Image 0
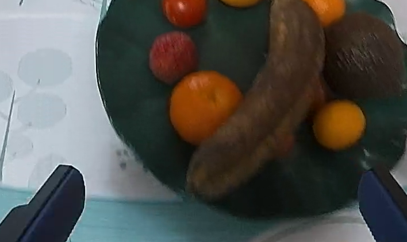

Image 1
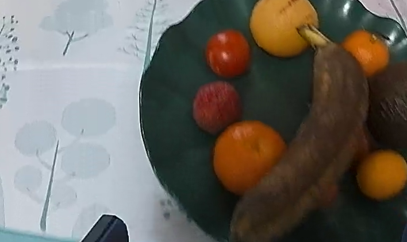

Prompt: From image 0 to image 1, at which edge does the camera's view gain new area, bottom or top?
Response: Top

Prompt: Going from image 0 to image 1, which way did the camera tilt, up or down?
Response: Up

